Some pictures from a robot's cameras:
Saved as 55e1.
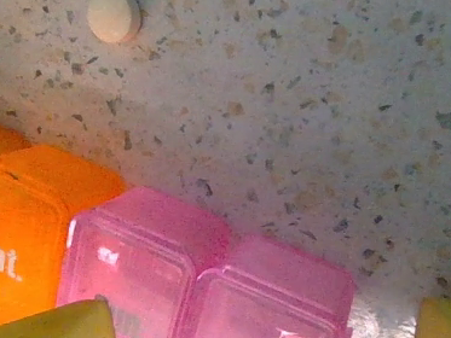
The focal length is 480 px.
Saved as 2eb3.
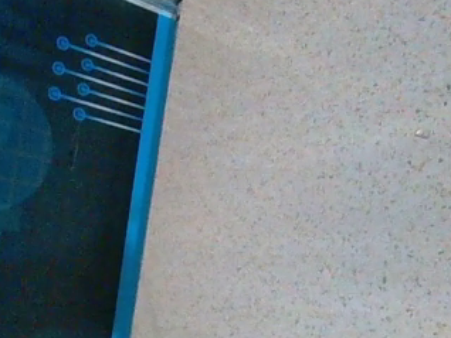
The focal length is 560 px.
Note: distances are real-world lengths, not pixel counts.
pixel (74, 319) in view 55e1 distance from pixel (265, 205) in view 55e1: 4.4 cm.
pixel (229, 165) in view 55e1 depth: 10.5 cm.
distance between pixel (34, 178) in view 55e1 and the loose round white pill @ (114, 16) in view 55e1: 3.8 cm.
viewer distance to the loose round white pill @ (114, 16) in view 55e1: 10.2 cm.
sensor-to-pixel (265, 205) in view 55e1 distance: 10.4 cm.
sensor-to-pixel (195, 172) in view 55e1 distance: 10.8 cm.
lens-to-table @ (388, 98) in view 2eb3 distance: 44.0 cm.
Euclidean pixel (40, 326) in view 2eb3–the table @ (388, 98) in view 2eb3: 53.3 cm.
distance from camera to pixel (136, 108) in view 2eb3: 84.5 cm.
